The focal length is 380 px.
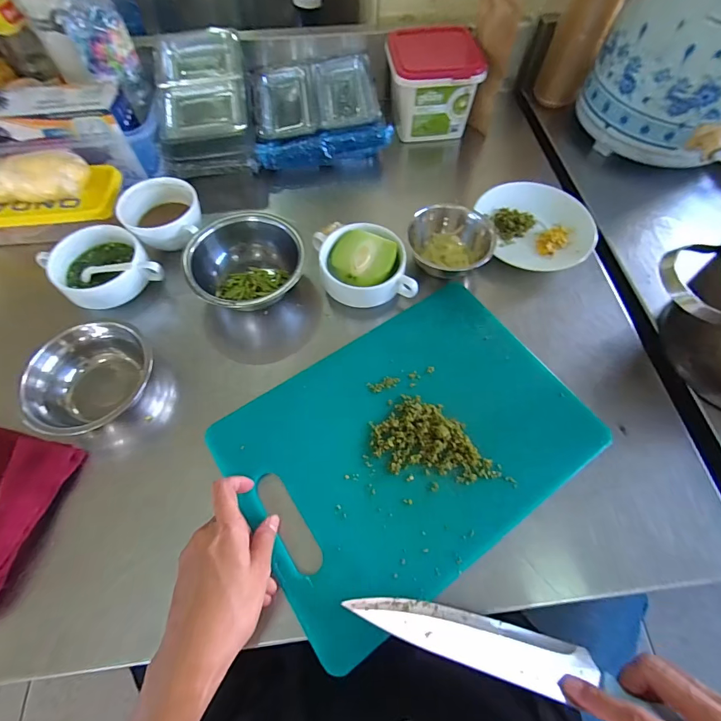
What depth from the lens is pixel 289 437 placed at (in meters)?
0.394

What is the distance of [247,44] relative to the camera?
66.3cm

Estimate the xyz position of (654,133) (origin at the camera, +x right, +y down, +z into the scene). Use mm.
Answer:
(410, -317, 536)

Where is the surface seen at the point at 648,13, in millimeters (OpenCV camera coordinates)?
(356, -429, 476)

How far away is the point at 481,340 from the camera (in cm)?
44.8

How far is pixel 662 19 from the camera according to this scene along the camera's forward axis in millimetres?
464

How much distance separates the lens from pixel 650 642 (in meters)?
1.053

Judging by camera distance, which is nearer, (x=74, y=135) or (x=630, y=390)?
(x=630, y=390)

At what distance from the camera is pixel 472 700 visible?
33.5 cm

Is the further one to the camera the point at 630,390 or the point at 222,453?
the point at 630,390

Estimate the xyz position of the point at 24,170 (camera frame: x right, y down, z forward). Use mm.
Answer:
(-421, -238, 482)

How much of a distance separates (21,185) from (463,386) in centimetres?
59.5

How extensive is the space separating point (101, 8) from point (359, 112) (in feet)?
1.127

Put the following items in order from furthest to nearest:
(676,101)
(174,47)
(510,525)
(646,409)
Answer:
(174,47)
(676,101)
(646,409)
(510,525)

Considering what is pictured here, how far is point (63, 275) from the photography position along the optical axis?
1.525 feet

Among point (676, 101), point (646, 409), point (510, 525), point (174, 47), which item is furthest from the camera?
point (174, 47)

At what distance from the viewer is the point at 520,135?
0.748 m

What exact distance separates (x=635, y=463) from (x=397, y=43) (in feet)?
2.085

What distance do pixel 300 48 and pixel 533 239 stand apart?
1.672ft

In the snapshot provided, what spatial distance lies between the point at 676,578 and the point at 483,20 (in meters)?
0.731

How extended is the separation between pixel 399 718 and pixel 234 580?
0.184m

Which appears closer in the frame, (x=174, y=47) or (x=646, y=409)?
(x=646, y=409)

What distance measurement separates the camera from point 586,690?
0.272 meters
